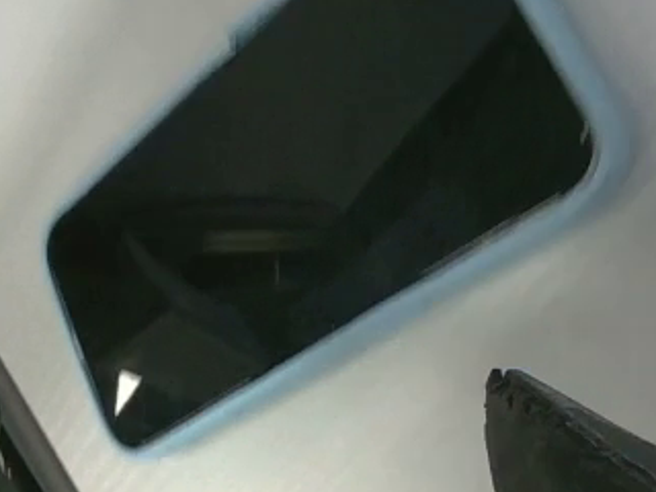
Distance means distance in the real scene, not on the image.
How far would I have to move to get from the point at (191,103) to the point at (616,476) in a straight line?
Roughly 14.4 centimetres in a straight line.

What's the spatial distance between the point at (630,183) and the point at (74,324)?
~15.0 centimetres

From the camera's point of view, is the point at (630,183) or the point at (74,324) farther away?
The point at (74,324) is the more distant one.

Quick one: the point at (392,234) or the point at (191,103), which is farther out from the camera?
I'd go with the point at (191,103).

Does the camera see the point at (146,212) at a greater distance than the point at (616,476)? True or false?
True.

